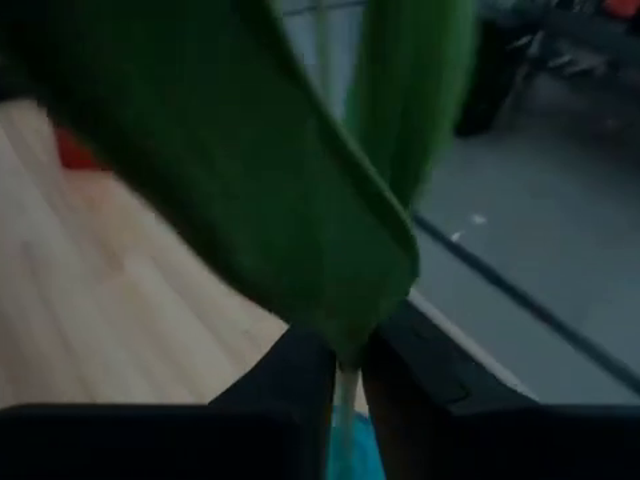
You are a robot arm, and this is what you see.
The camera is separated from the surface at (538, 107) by 261.0 cm.
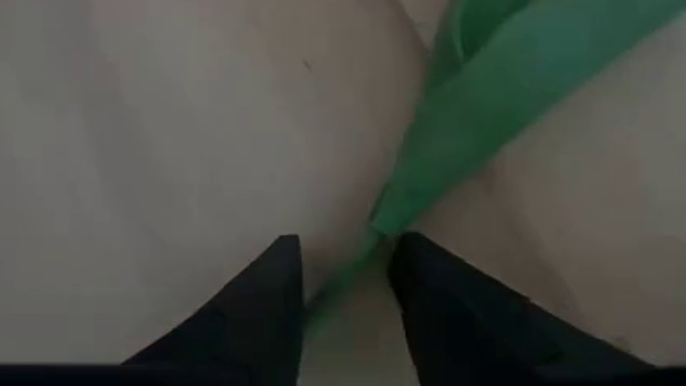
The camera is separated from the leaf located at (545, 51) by 10.2 cm.
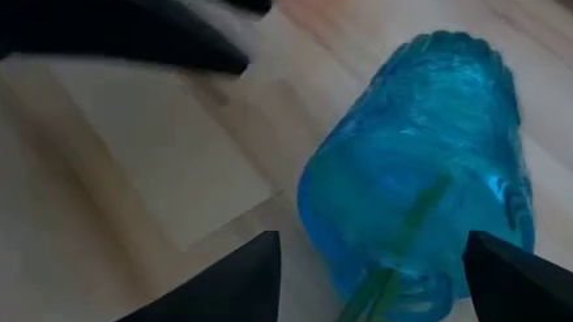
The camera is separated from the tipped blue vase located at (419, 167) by 11.0 cm.
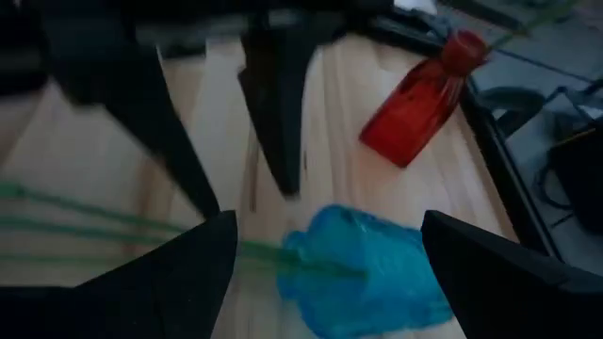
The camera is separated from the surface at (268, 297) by 17.8 cm.
